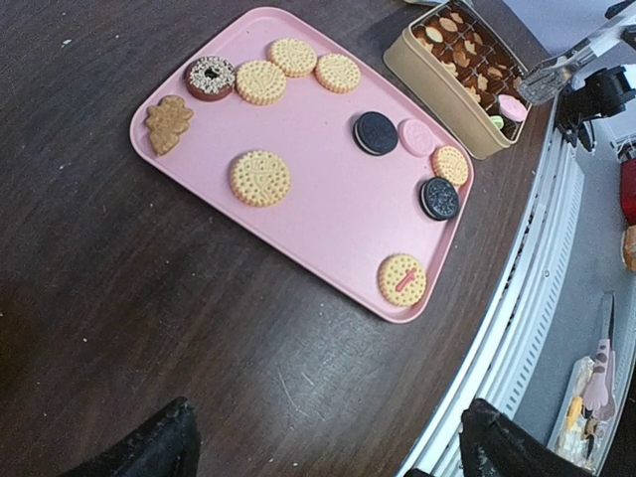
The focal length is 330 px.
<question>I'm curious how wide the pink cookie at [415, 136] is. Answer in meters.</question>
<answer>0.04m or so.</answer>
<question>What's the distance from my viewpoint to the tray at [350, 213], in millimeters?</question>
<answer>Roughly 297mm from the viewpoint.</answer>
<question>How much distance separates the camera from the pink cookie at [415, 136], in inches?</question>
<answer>I'd estimate 13in.</answer>
